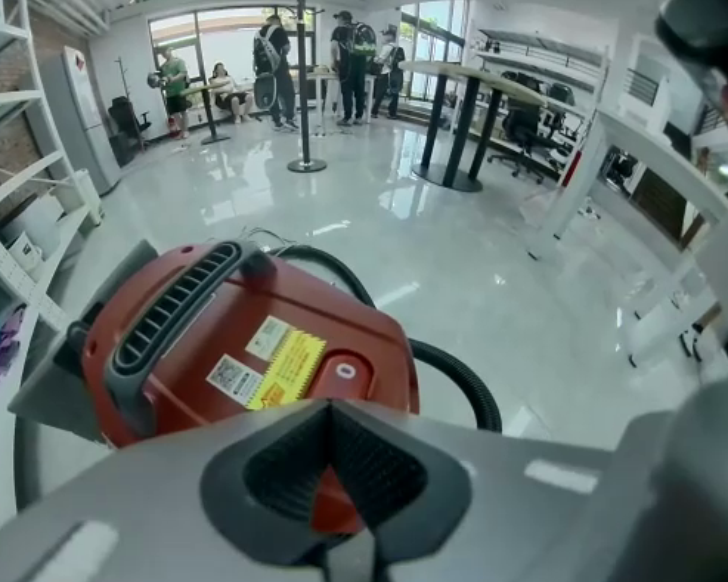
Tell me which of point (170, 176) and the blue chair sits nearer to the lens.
Not in the image

which one closer to camera, point (158, 149) or point (374, 189)?
Point (374, 189)

Checking: how far is the yellow label from my camera right now? In meters, please.
Roughly 0.130 m

Estimate the distance between the camera and point (467, 111). In meters, please.
Roughly 1.104 m

